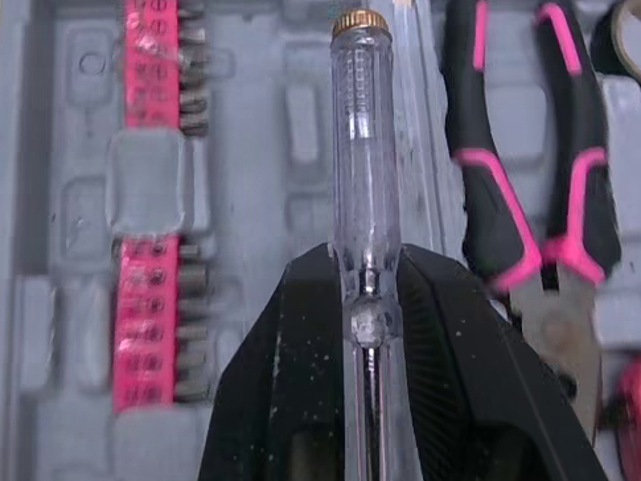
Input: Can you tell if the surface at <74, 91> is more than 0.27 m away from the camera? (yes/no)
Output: No
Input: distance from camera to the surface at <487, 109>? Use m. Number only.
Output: 0.169
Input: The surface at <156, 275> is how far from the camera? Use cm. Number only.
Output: 14.8
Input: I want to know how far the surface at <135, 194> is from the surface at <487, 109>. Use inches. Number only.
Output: 4.5
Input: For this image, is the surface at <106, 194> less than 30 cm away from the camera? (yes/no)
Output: Yes
